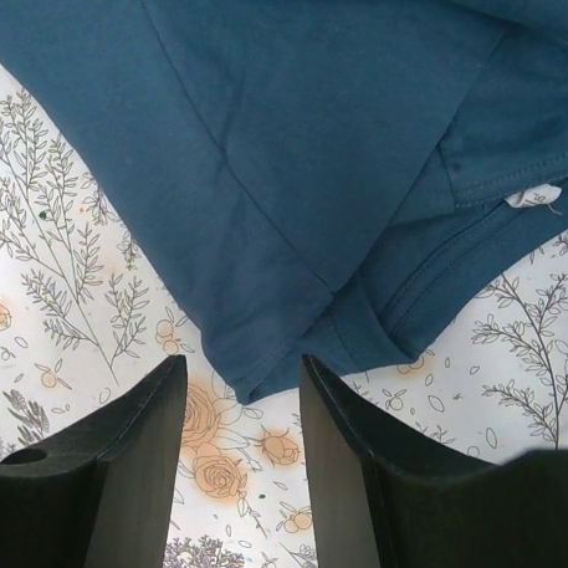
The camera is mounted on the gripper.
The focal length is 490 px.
the small white tag at (540, 195) along-axis offset from the fingertips: 7.8 centimeters
gripper lateral delta to the small white tag at (540, 195): 11.9 centimeters right
